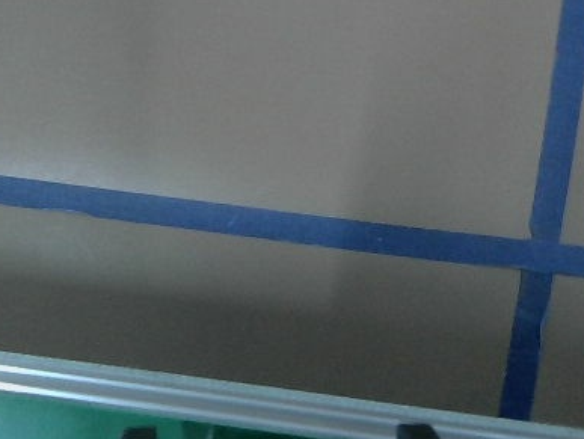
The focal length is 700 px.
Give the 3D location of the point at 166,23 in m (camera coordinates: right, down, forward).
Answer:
(-0.042, -0.066, 0.232)

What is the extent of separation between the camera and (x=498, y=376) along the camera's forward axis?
0.238m

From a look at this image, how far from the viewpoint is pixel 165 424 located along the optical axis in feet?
0.558

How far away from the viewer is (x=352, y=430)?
0.171 metres

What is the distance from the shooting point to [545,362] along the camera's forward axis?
237mm

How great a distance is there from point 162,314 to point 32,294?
4.6 cm

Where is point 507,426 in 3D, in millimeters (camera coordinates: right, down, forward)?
(55, 53, 186)

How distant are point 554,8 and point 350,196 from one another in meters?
0.087

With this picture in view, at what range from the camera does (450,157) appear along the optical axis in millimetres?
234

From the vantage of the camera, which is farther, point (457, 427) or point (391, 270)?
point (391, 270)

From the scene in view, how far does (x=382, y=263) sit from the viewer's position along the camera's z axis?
0.236 metres

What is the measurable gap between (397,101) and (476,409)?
0.343 feet

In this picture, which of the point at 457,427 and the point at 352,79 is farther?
the point at 352,79

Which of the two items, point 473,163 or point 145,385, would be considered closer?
point 145,385

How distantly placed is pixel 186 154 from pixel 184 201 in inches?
0.62

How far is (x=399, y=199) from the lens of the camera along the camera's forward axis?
235 mm

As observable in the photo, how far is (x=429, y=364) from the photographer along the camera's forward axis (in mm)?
238

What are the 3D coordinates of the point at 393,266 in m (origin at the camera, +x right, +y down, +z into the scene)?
(0.033, 0.015, 0.236)

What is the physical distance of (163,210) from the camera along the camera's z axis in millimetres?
236

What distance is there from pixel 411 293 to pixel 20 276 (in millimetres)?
134
